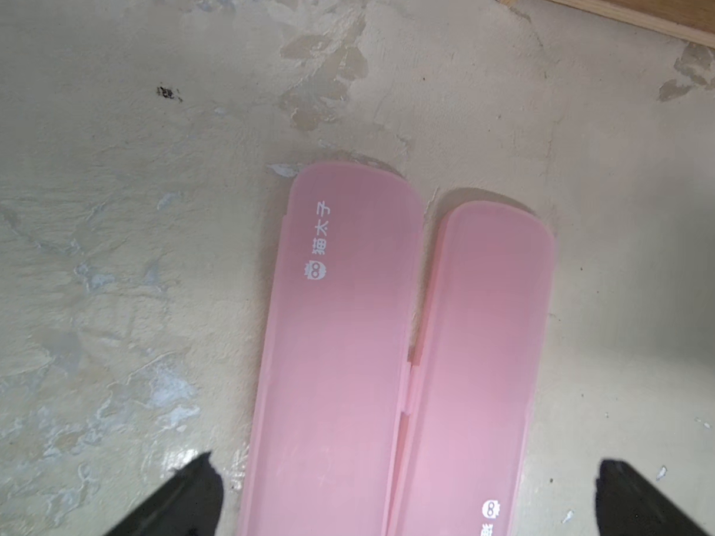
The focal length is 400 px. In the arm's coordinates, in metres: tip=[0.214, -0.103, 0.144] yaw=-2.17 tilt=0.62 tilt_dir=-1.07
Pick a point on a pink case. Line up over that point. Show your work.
Pink case: at (338, 326)
Going straight down, the gripper lands at: (348, 378)
Offset right in the picture ~ -0.006 m
Offset up in the picture ~ 0.025 m
Picture right, in the arm's axes = (cos(yaw), sin(yaw)) = (cos(-2.17), sin(-2.17)) = (-0.564, -0.826)
Picture up, in the arm's axes = (-sin(yaw), cos(yaw)) = (0.826, -0.564)
Move = offset right * picture right + offset up * picture up = -0.006 * (-0.564, -0.826) + 0.025 * (0.826, -0.564) = (0.024, -0.009) m
Goal = tip + move = (0.214, -0.103) + (0.024, -0.009) = (0.238, -0.112) m
Length of the move = sqrt(0.024**2 + (-0.009)**2) = 0.026 m
Lined up before moving (within 0.02 m)? 0.026 >= 0.02, so no
